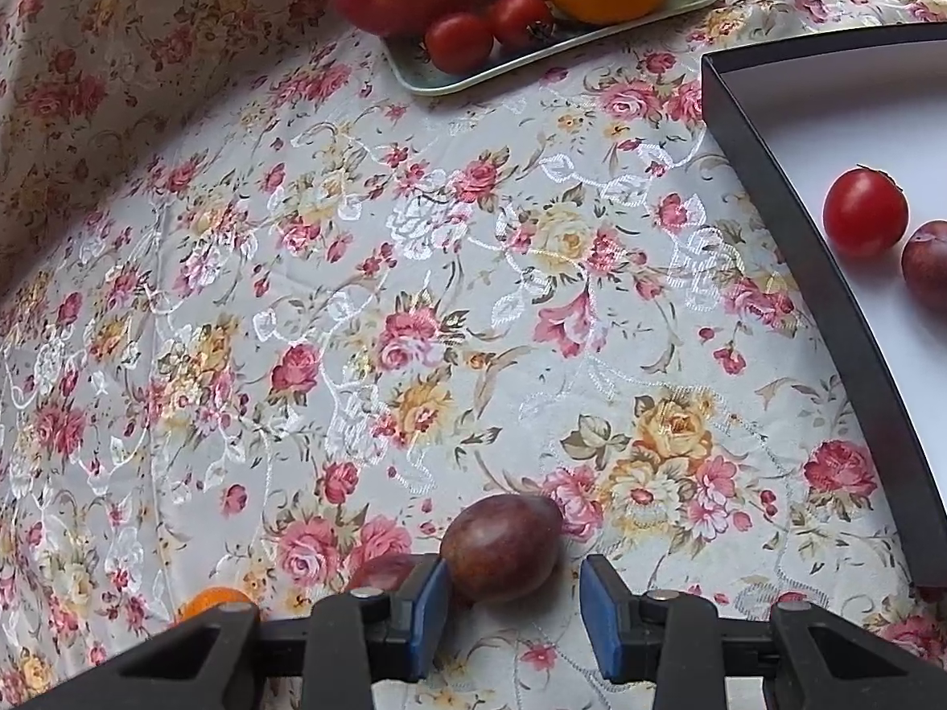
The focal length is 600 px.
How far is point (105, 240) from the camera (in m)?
0.30
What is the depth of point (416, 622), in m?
0.10
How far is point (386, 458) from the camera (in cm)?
22.5
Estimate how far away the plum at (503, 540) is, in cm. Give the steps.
Actual size ≈ 3.3 cm
Opposite edges: (485, 498), (527, 593)
Size in pixels = √((527 − 485)² + (593 − 498)²) = 104 px
Distance from the camera = focal length × actual size / size in pixels = 600 × 3.3 / 104 = 19.0 cm
